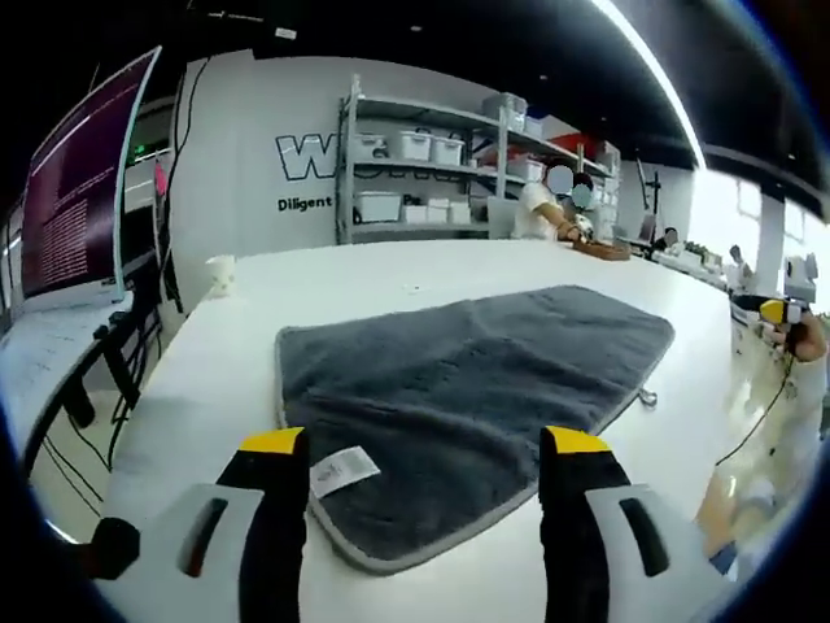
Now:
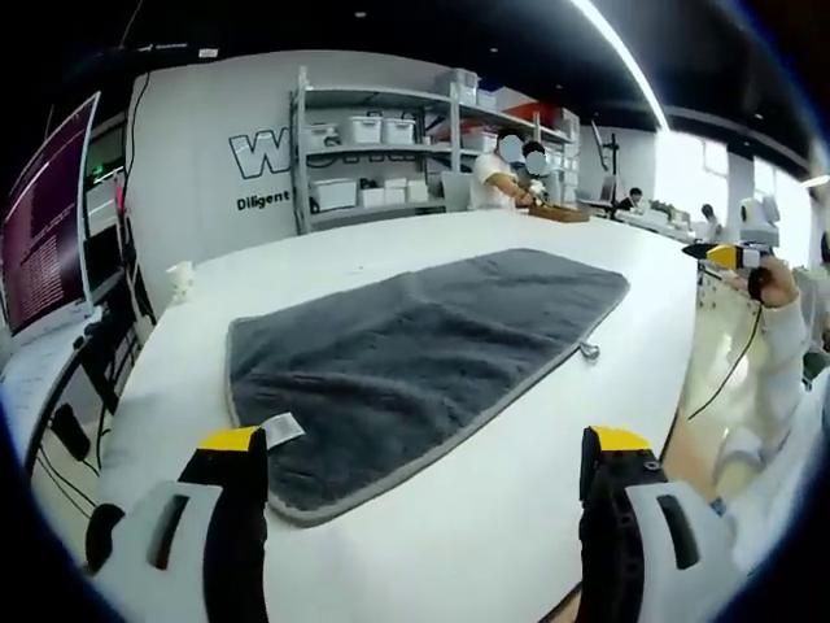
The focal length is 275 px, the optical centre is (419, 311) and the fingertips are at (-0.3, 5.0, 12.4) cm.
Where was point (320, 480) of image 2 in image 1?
[402, 526]
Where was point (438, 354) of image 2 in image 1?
[514, 393]
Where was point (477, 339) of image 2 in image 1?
[548, 379]
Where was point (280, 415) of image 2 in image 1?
[349, 449]
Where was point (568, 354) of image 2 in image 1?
[630, 401]
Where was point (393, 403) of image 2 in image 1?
[475, 442]
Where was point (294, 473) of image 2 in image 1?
[370, 517]
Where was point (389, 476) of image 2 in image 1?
[477, 522]
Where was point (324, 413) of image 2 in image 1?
[400, 449]
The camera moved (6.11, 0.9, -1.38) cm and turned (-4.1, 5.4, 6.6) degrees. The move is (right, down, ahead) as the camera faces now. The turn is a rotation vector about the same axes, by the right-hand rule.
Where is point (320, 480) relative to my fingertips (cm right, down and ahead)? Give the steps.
Same point in image 1: (402, 526)
Lens distortion: too large to triangulate
Estimated depth ≈ 15.9 cm
Right of the camera ≈ -7.0 cm
Down from the camera ≈ 12.0 cm
From the fingertips = (right, down, depth) - fingertips = (-7.0, 12.0, 15.9) - (-0.3, 5.0, 12.4) = (-6.7, 7.0, 3.5) cm
Is that point where the fingertips would close? no
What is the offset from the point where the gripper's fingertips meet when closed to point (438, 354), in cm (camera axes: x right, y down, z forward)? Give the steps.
Same point in image 1: (514, 393)
Lens distortion: too large to triangulate
Estimated depth ≈ 29.3 cm
Right of the camera = (x - centre x) × depth / focal length = (438 - 419) × 29.3 / 275 = 2.0 cm
Down from the camera = (y - centre y) × depth / focal length = (354 - 311) × 29.3 / 275 = 4.6 cm
From the fingertips = (right, down, depth) - fingertips = (2.0, 4.6, 29.3) - (-0.3, 5.0, 12.4) = (2.3, -0.4, 16.9) cm
Is that point where the fingertips would close? no
